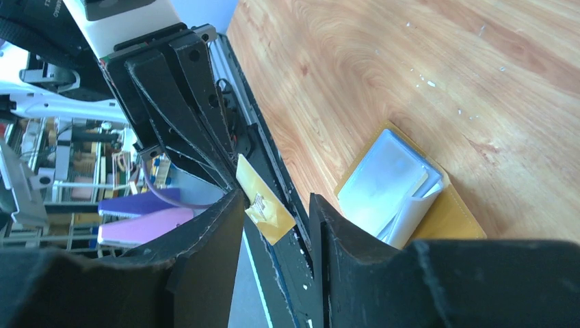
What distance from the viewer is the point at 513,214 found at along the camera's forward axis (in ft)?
0.66

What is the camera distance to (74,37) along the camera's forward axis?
0.22 metres

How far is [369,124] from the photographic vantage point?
1.026 ft

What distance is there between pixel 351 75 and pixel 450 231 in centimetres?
20.1

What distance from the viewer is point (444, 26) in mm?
255

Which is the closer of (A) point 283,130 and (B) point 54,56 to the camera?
(B) point 54,56

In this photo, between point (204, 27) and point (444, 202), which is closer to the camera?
point (204, 27)

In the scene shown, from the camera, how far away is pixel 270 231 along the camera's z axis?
0.617 feet

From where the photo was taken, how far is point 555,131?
0.615 feet

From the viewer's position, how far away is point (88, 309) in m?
0.04

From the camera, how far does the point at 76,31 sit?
21.4 cm

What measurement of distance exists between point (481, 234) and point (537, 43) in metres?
0.14

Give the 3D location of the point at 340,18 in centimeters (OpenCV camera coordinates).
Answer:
(6.7, -18.0, 36.5)

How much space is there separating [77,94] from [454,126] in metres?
0.35

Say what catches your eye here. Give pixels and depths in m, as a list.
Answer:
- card [265,201]: 0.188 m

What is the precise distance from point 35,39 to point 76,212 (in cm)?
498.0

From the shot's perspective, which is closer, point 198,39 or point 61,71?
point 198,39

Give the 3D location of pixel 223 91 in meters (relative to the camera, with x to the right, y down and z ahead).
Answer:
(-0.133, -0.149, 0.620)
